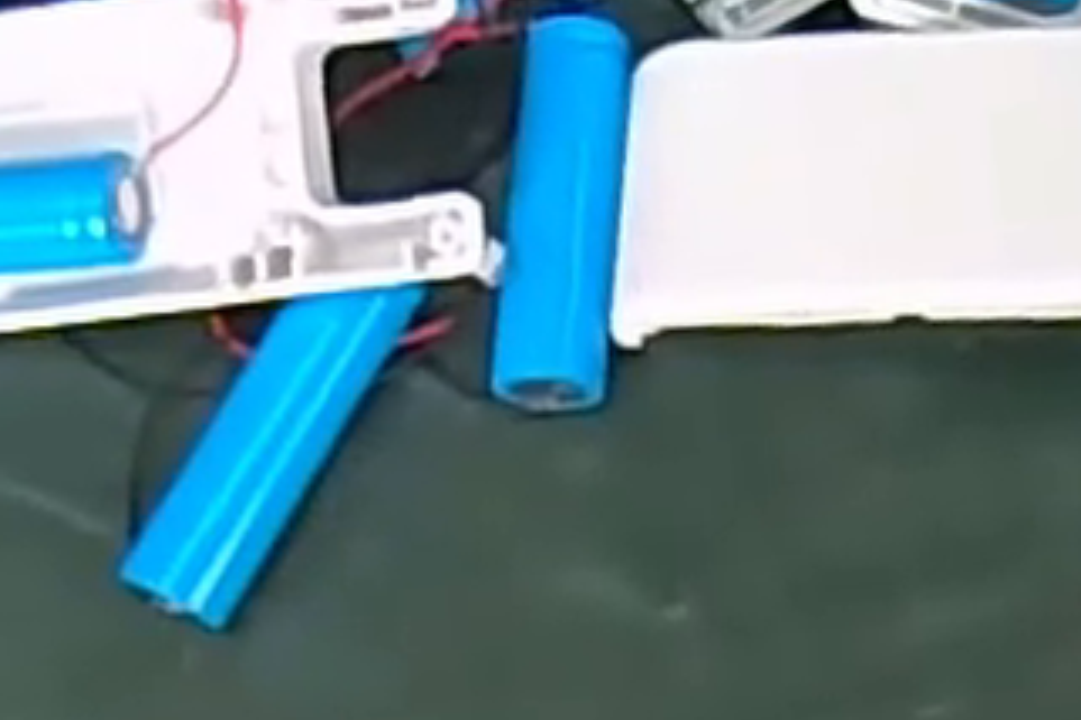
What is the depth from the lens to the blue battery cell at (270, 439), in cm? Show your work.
Opposite edges: (376, 290), (174, 614)
Actual size across the view ≈ 4.8 cm
Size in the image = √((376 - 174)² + (614 - 290)²) = 382 px
Focal length ≈ 2370 px
Depth = focal length × actual size / size in the image = 2370 × 4.8 / 382 = 29.8 cm
